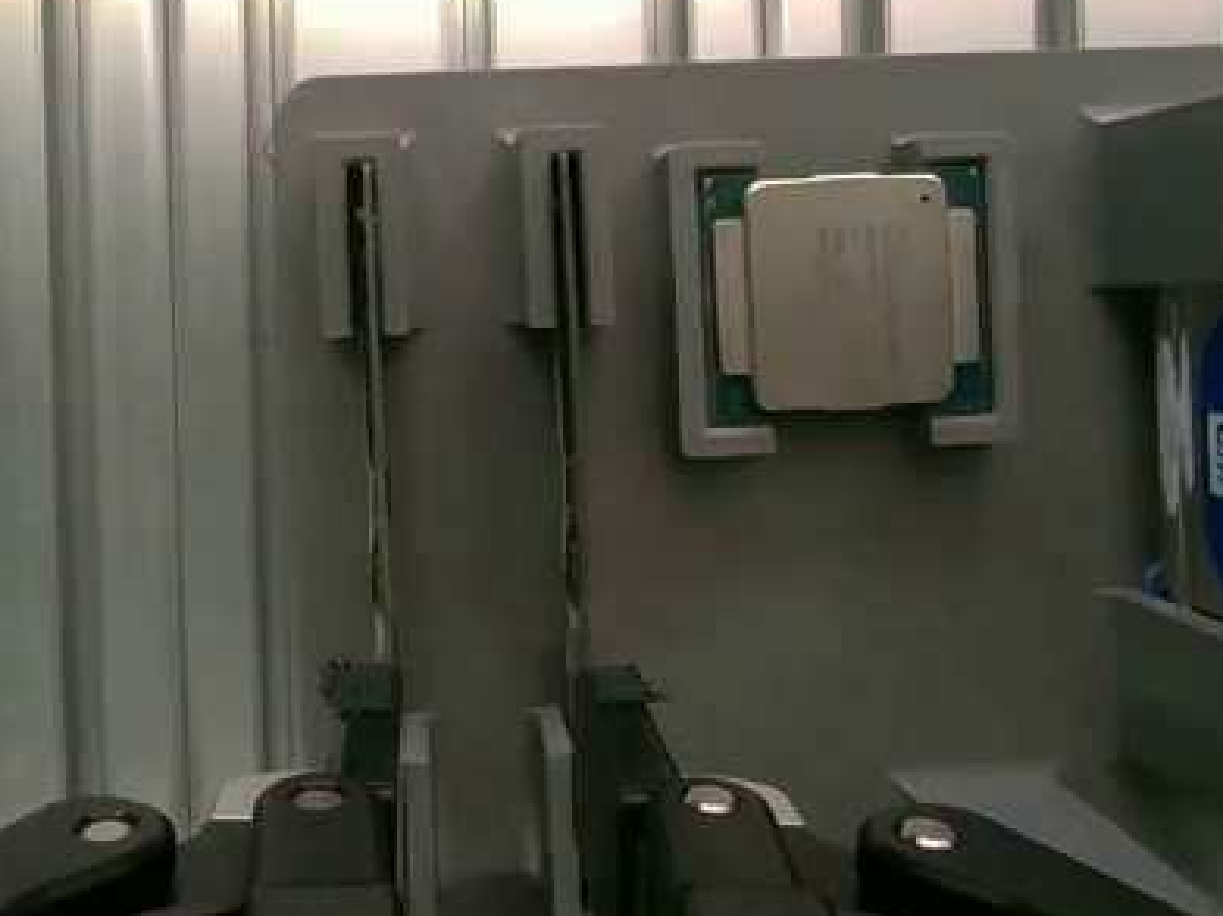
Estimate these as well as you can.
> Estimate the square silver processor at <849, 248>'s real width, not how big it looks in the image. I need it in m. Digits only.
0.037
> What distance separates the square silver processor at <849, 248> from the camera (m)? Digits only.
0.225
